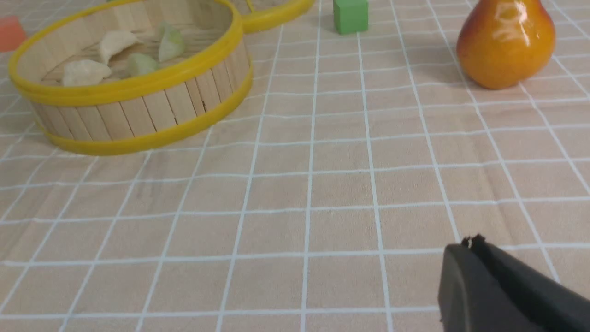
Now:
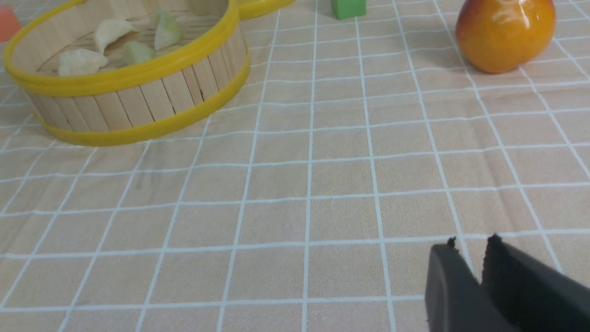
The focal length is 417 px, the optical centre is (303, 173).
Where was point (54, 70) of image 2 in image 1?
[58, 80]
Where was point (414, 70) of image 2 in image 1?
[415, 85]
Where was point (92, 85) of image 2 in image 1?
[96, 95]
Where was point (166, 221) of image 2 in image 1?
[166, 230]
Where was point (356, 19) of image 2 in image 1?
[358, 34]
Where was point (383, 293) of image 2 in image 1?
[382, 304]
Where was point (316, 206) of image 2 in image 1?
[316, 217]
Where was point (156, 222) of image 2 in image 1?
[155, 230]
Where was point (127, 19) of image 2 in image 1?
[132, 31]
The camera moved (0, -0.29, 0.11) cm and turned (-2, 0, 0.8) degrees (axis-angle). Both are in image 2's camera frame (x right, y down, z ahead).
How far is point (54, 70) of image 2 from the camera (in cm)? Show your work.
Match in image 1: (58, 80)
Lens distortion: small
Without the rotation = (58, 80) rotated by (2, 0, -0.8) degrees = (55, 68)
Parallax in y = 68 - 70 = -2 px, too small to triangulate
Estimated depth ≈ 42.6 cm
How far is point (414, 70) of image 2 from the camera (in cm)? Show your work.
Match in image 1: (415, 85)
Lens distortion: small
Without the rotation = (415, 85) rotated by (2, 0, -0.8) degrees = (415, 68)
Parallax in y = 68 - 70 = -2 px, too small to triangulate
Estimated depth ≈ 41.4 cm
